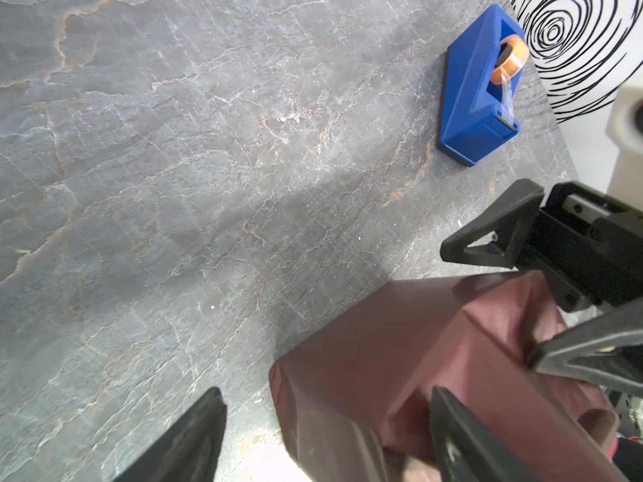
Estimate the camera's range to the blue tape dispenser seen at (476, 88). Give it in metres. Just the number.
0.29
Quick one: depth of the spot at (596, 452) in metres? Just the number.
0.10
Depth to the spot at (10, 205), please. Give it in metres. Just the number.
0.16
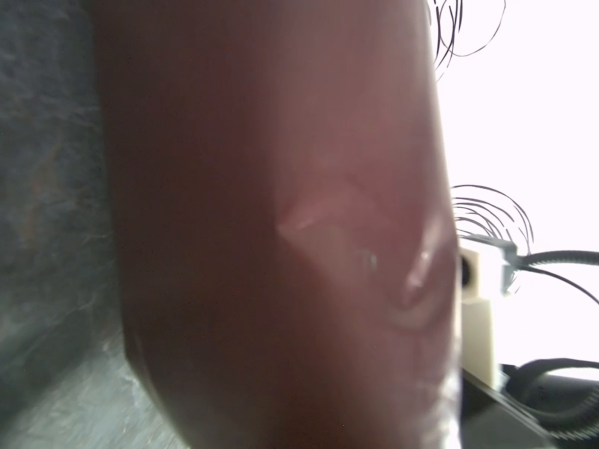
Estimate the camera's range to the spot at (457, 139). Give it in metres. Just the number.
0.54
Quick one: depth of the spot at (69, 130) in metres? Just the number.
0.07
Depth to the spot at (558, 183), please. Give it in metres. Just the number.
0.50
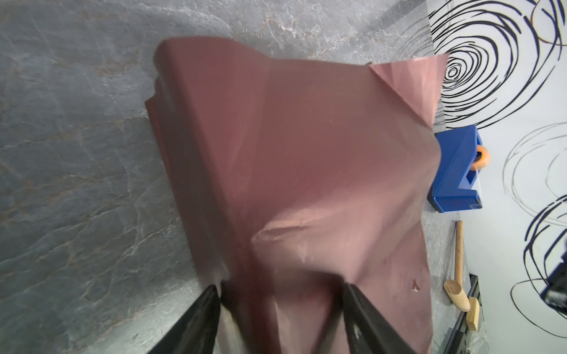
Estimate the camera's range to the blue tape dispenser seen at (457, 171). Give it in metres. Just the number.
0.37
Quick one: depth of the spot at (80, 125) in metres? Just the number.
0.10
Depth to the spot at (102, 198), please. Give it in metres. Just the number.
0.10
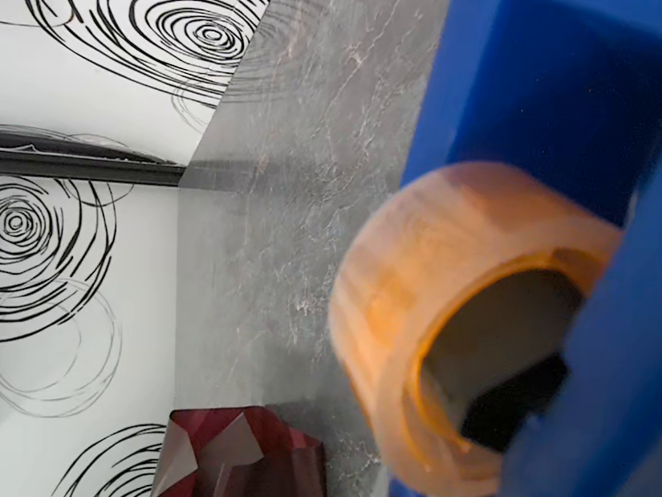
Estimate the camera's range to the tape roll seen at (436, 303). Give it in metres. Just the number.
0.06
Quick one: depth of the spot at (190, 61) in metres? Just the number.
0.63
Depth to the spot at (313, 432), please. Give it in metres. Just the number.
0.31
